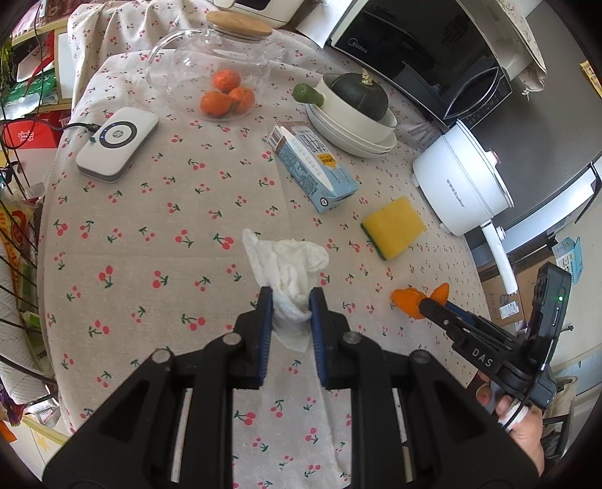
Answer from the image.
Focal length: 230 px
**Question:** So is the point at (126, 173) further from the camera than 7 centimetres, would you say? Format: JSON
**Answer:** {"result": true}

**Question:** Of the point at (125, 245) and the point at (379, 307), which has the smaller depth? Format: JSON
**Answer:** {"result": "point at (125, 245)"}

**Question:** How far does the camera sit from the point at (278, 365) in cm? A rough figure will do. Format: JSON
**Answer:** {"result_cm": 17}

